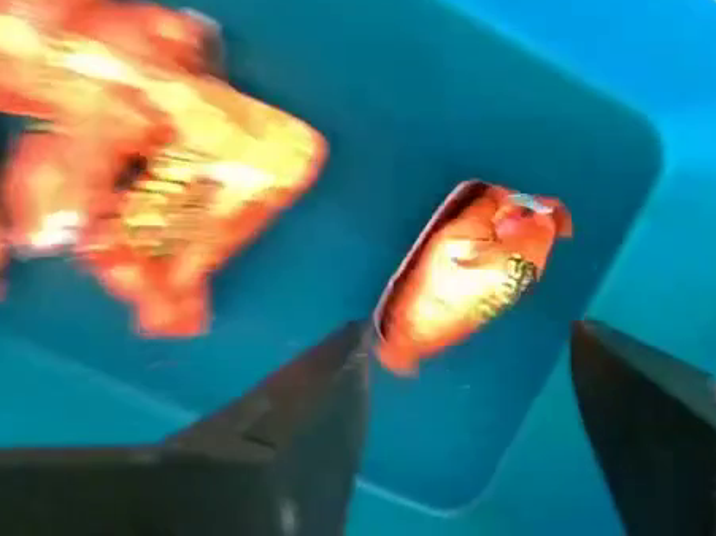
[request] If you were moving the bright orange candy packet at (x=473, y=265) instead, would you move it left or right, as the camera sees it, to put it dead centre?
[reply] left
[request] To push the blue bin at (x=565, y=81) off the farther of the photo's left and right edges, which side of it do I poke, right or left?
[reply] right
